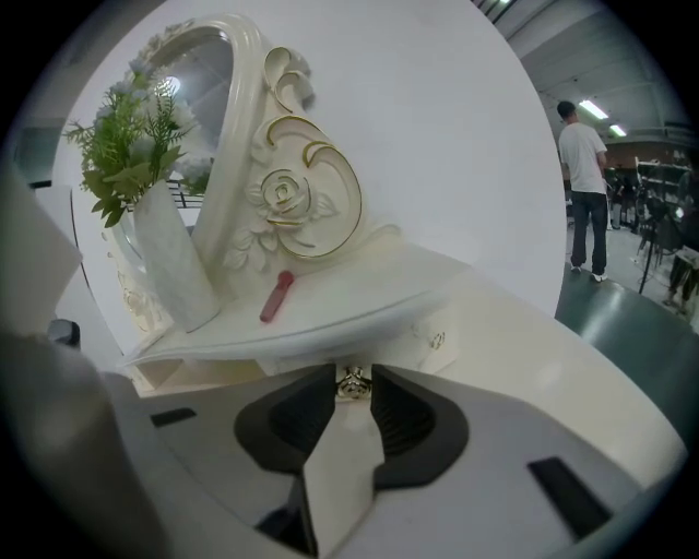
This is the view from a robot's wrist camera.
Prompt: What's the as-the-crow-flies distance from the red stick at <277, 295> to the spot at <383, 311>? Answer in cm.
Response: About 10.5 centimetres apart.

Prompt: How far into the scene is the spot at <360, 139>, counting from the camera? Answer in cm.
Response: Approximately 17.0 centimetres.

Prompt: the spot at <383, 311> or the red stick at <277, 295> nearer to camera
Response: Pretty sure it's the spot at <383, 311>.

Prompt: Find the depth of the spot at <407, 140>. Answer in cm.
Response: That's 17.0 centimetres.

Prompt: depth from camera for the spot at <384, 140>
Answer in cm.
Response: Roughly 17.0 centimetres from the viewpoint.

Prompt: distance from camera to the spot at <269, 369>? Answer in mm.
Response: 130 millimetres or so.

